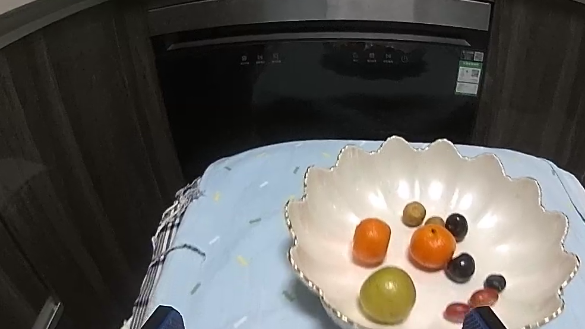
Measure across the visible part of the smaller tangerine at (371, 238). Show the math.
Physical span ~ 4.8 cm
Endpoints: (366, 266), (375, 218)
Apparent span = sqrt((375 - 366)**2 + (266 - 218)**2) = 49 px
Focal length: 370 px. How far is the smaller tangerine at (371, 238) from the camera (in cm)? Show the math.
Distance from the camera = focal length * physical span / apparent span = 370 * 4.8 / 49 = 36.2 cm
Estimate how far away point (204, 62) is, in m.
0.57
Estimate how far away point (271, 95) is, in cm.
61.4
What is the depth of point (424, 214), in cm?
39.3
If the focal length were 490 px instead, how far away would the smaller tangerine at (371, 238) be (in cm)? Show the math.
Distance from the camera = focal length * physical span / apparent span = 490 * 4.8 / 49 = 48.0 cm
